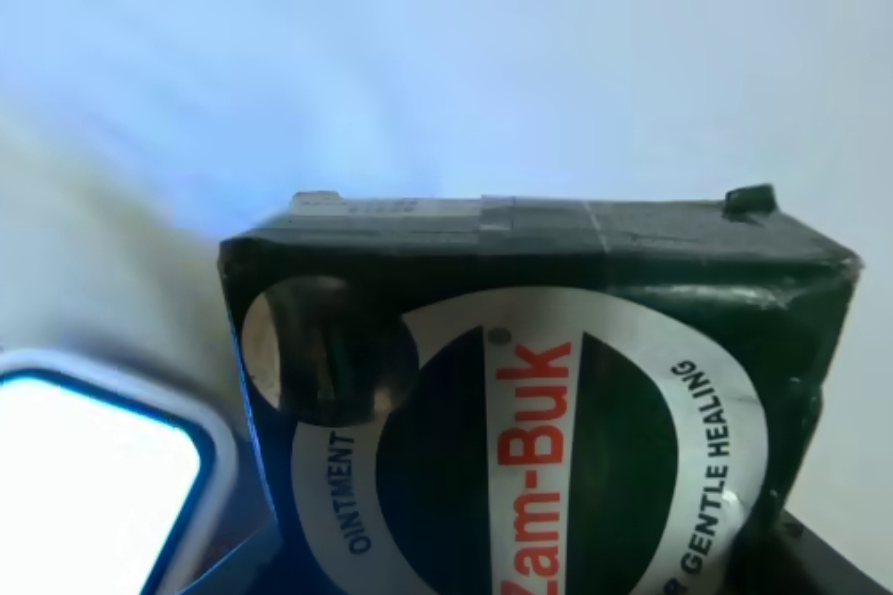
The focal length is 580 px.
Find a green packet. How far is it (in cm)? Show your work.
Pixel: (535, 366)
Edge pixels: (252, 419), (819, 411)
Apparent size = √((819 − 252)² + (419 − 411)²) = 567 px
Physical size ≈ 6.4 cm
Depth = focal length × physical size ÷ apparent size = 580 × 6.4 ÷ 567 = 6.5 cm
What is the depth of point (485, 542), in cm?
6.9
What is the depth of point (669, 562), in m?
0.070
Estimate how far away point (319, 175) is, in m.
0.206
